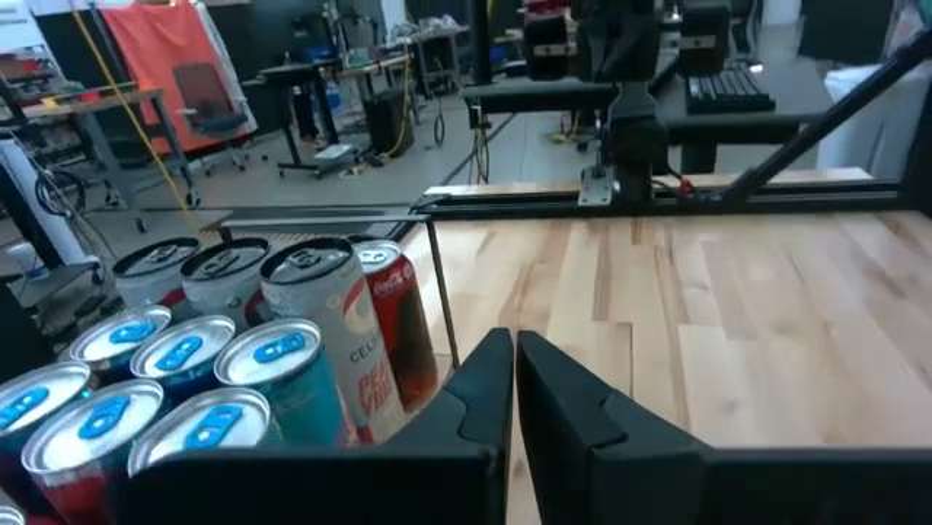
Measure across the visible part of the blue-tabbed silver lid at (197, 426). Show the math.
Actual span ≈ 5.3 cm
Edge pixels: (136, 441), (269, 409)
Span in pixels = √((269 - 136)² + (441 - 409)²) = 137 px
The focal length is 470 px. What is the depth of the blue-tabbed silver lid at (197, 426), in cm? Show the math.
Distance from the camera = focal length · actual span / span in pixels = 470 · 5.3 / 137 = 18.2 cm
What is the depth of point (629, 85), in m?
0.677
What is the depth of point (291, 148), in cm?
455.4
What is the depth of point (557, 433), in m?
0.071
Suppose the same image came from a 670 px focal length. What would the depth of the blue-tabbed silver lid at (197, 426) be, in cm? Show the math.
Distance from the camera = focal length · actual span / span in pixels = 670 · 5.3 / 137 = 25.9 cm
